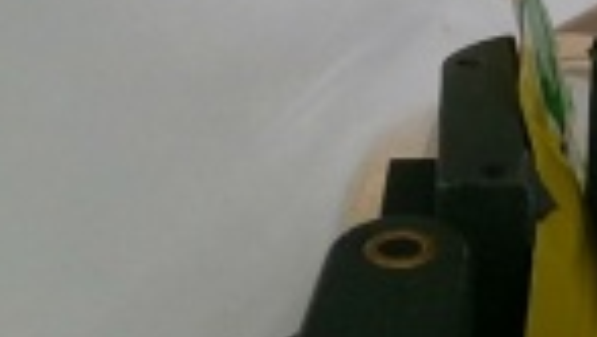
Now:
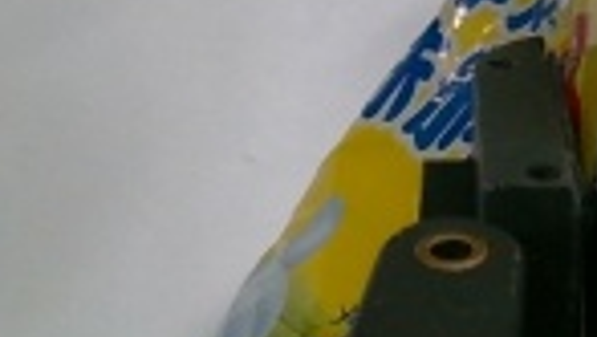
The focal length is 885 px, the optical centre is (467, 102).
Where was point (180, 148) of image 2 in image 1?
out of view
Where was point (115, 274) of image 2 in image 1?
out of view
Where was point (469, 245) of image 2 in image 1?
on the gripper
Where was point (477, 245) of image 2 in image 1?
on the gripper
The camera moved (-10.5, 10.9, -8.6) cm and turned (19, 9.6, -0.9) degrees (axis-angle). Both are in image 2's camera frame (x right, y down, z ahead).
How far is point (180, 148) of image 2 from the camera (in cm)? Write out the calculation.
In image 1: out of view, so can't triangulate
Depth ≈ 25.8 cm
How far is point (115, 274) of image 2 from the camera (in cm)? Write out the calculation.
In image 1: out of view, so can't triangulate
Depth ≈ 22.9 cm
